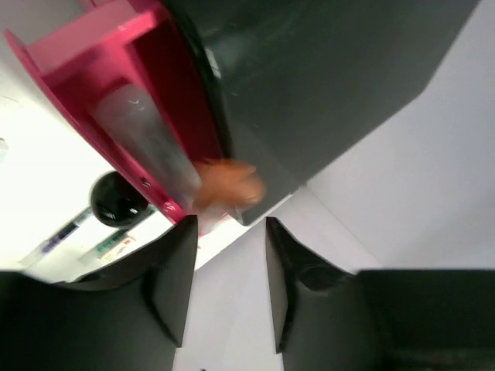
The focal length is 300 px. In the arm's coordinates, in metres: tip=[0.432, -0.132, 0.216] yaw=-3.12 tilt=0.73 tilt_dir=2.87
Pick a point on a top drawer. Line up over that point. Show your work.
Top drawer: pixel (116, 85)
Going straight down, the gripper lands at: (61, 31)
Offset right in the image ≈ -0.011 m (measured parallel to the ground, though from here the point appears right of the landing spot)
Offset up in the image ≈ 0.059 m (measured parallel to the ground, though from here the point appears below the landing spot)
Image right, in the arm's axes = (cos(yaw), sin(yaw)) = (cos(-3.12), sin(-3.12)) = (-1.000, -0.022)
Image up, in the arm's axes = (-sin(yaw), cos(yaw)) = (0.022, -1.000)
Move = offset right × image right + offset up × image up = -0.011 × (-1.000, -0.022) + 0.059 × (0.022, -1.000) = (0.012, -0.059) m
Target = tip + move = (0.432, -0.132) + (0.012, -0.059) = (0.444, -0.191) m
Length of the move = √(0.012² + (-0.059)²) = 0.060 m
Lined up before the move (within 0.02 m)? 0.060 ≥ 0.02, so no
